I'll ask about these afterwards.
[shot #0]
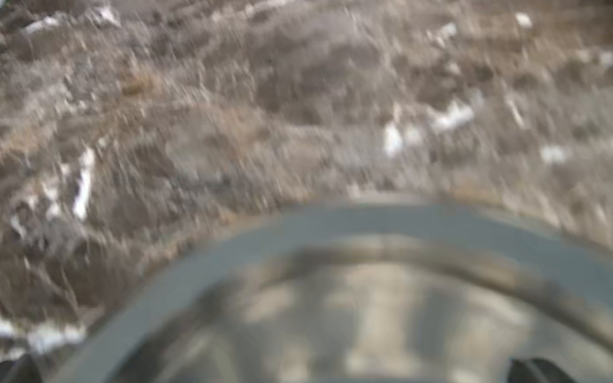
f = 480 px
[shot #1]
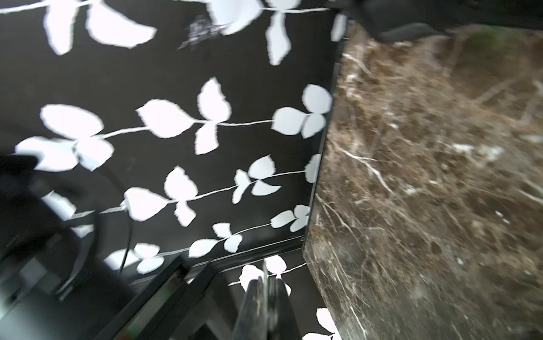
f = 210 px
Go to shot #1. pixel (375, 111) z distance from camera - 14.3 inches.
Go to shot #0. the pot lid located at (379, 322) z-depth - 6.9 inches.
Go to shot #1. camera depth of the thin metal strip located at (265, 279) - 3.6 inches.
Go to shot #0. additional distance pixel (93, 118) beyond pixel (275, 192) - 1.7 inches.
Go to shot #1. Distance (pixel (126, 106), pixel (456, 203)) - 22.0 inches.
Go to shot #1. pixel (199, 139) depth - 19.9 inches.
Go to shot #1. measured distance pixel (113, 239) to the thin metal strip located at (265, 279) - 26.5 inches.
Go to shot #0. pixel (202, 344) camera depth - 7.1 inches.
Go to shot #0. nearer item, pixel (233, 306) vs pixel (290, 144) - Pixel (233, 306).
